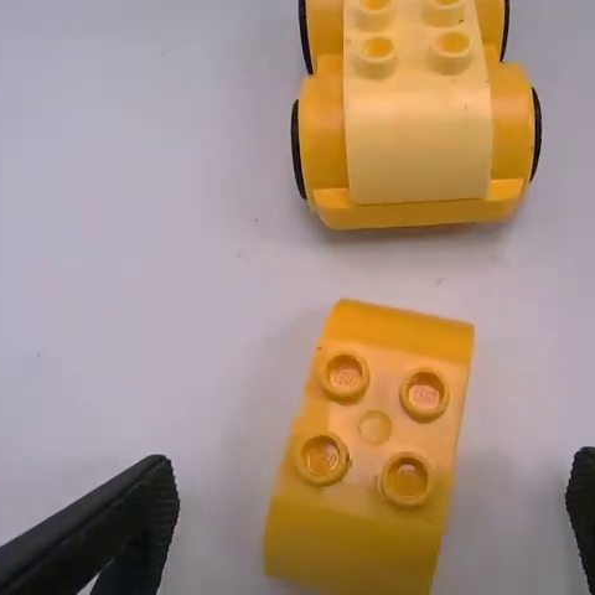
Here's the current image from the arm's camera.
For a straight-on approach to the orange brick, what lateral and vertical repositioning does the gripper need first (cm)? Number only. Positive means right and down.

[+0.0, -1.0]

